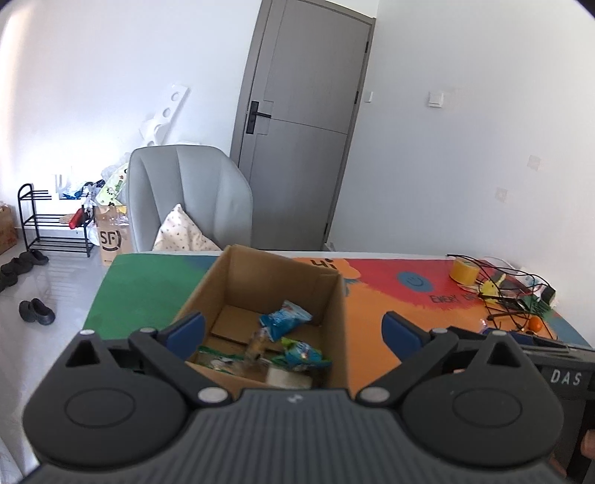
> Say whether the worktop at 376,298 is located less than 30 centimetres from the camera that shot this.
No
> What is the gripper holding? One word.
Nothing
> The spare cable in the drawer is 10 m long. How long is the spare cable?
10 m
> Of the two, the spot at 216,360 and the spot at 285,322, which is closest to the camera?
The spot at 216,360
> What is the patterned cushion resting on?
The grey chair
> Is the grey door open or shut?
The grey door is shut.
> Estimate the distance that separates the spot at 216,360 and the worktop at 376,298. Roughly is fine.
About 34 centimetres
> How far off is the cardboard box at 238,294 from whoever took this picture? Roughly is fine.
About 39 centimetres
